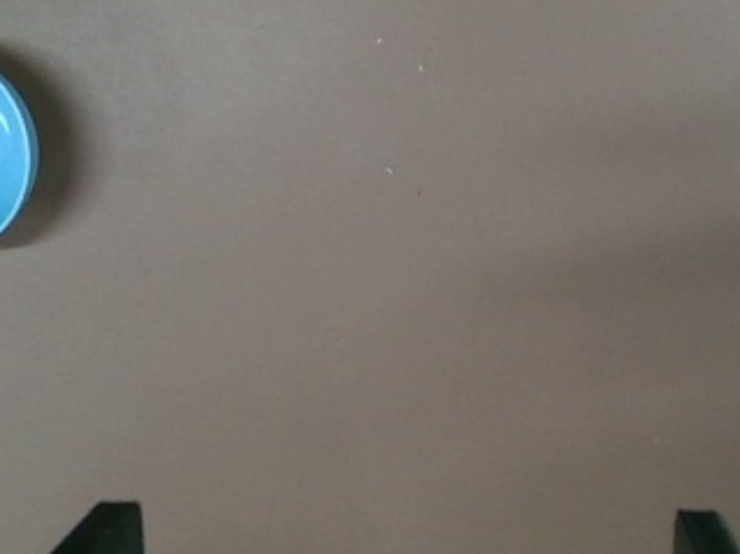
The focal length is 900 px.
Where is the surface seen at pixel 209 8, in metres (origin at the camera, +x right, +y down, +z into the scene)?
(-0.103, -0.175, 0.587)

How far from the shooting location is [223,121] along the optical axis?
602 mm

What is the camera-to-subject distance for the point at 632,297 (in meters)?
0.61

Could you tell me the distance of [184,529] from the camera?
2.182ft

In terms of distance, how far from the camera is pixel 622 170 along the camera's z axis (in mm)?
593

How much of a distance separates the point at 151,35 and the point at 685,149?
14.22 inches

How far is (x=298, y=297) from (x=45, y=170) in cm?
18.6

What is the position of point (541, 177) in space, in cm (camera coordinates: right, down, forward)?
(11.6, -6.7, 59.7)

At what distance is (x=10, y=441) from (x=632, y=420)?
434mm

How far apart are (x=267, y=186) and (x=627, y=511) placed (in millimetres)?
344

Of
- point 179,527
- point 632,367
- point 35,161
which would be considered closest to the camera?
point 35,161

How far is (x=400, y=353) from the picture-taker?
0.63 metres

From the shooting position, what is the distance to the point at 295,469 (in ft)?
2.14

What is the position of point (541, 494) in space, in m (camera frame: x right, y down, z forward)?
(0.124, 0.156, 0.645)

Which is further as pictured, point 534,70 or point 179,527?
point 179,527

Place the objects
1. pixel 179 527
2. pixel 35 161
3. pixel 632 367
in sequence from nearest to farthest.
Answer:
pixel 35 161 < pixel 632 367 < pixel 179 527

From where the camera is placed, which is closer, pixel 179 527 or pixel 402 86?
pixel 402 86

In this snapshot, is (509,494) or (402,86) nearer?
(402,86)

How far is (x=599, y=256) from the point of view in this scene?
606 mm

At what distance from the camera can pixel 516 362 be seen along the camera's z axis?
625mm

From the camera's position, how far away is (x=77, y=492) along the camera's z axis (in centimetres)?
66.4

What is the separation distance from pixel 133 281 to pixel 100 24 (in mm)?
171

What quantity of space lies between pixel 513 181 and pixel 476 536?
10.15 inches
